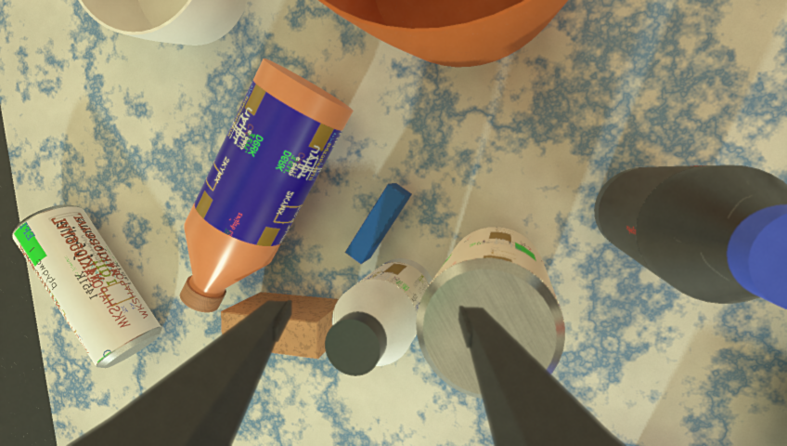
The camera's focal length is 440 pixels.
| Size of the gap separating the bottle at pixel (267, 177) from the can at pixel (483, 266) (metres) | 0.106 m |
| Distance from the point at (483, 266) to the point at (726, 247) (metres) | 0.086 m |
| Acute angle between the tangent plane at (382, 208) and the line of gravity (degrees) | 90 degrees |
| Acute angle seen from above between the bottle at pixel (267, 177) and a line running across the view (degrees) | 58 degrees |
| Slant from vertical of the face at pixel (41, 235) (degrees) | 61 degrees |
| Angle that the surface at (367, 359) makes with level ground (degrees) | 0 degrees |
